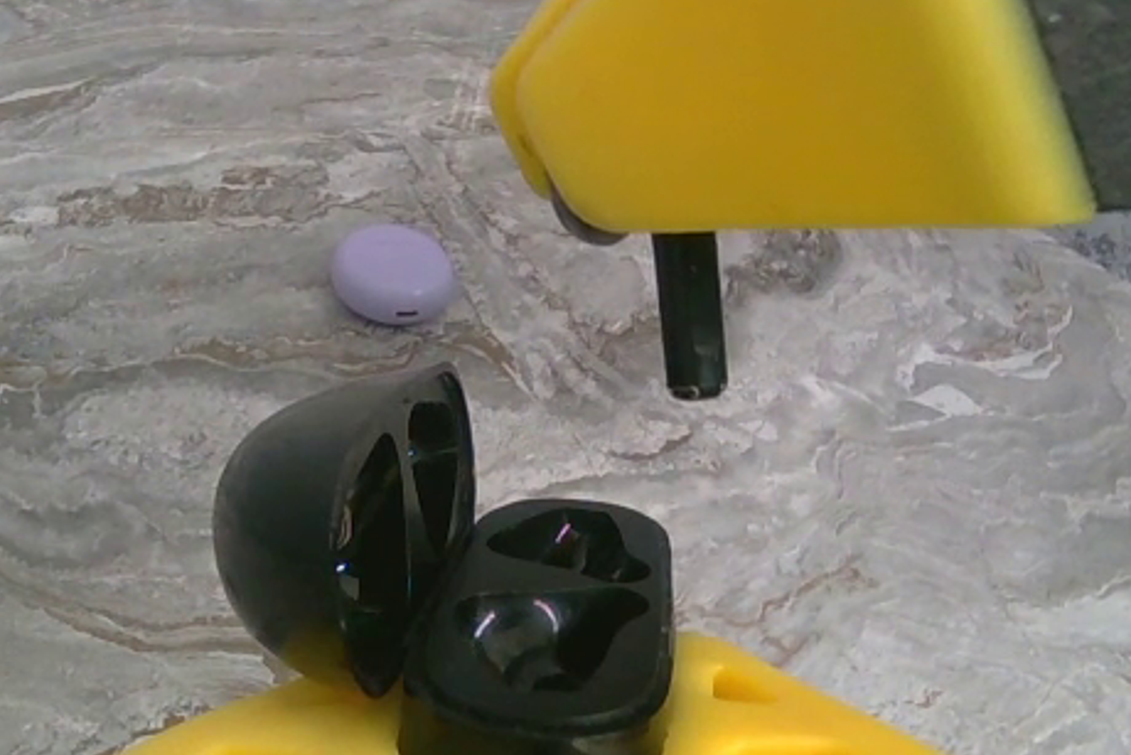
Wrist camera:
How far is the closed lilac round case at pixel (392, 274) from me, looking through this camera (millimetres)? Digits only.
382
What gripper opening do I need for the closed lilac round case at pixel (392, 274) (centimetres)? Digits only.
5.0
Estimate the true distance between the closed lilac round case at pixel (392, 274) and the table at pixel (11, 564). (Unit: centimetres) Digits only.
17.1
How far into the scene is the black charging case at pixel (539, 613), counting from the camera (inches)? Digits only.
3.1
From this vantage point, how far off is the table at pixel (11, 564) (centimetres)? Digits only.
27.2
